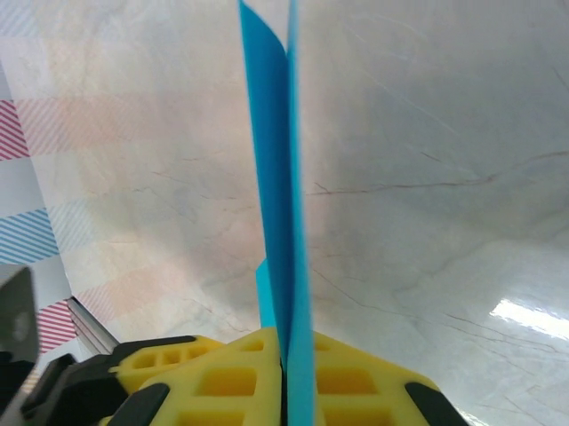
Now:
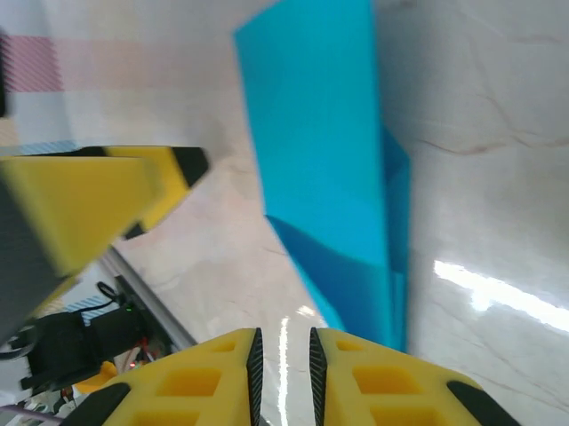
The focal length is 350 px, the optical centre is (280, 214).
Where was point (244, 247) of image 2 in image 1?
hidden
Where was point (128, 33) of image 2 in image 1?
[125, 111]
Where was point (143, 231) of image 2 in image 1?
hidden
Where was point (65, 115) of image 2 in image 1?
[34, 183]
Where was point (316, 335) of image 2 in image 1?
on the gripper
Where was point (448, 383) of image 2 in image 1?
on the gripper
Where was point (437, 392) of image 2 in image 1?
on the gripper
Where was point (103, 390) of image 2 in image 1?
on the gripper
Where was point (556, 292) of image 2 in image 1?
out of view
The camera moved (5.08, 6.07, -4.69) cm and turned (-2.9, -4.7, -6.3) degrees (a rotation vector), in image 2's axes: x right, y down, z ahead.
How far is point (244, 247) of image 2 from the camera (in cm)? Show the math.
Match in image 1: hidden, so can't triangulate
Depth: about 23.7 cm
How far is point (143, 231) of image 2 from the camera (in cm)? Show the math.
Match in image 1: hidden, so can't triangulate
Depth: about 22.3 cm
